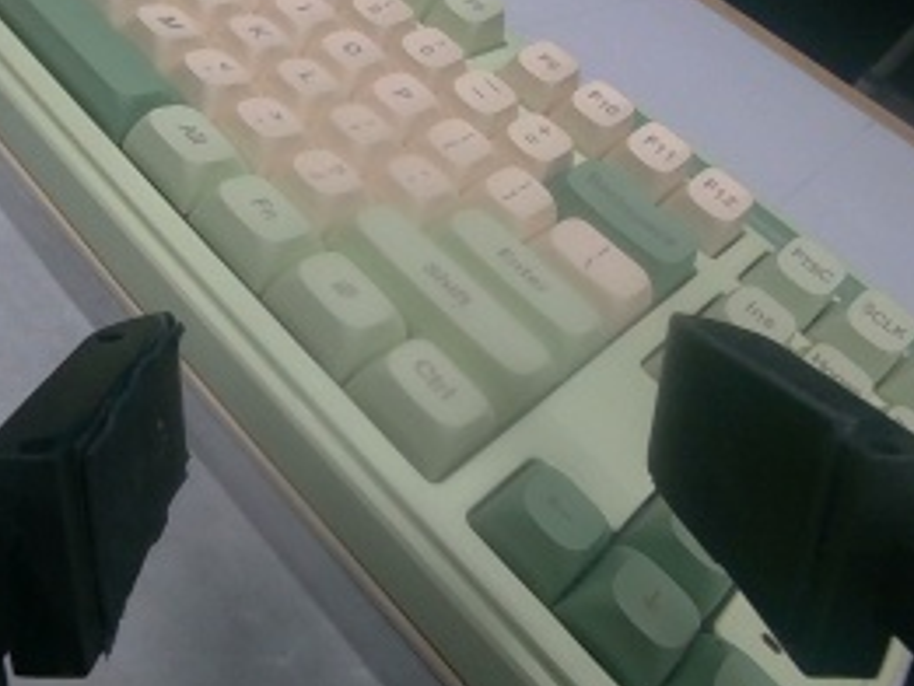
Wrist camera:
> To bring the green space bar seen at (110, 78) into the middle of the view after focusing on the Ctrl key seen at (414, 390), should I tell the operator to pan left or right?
Left.
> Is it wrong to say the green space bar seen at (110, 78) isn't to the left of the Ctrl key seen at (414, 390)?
Yes.
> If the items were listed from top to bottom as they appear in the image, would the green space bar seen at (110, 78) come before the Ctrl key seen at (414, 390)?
Yes.
